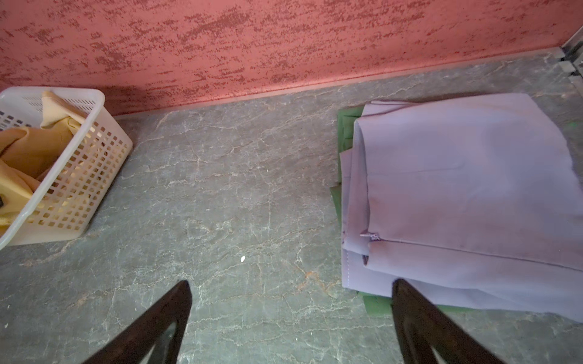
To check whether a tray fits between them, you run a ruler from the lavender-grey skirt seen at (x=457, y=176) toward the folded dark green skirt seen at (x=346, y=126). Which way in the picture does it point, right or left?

Left.

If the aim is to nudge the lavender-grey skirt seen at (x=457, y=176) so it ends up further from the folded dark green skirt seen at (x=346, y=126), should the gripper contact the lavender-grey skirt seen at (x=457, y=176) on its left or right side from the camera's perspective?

Left.

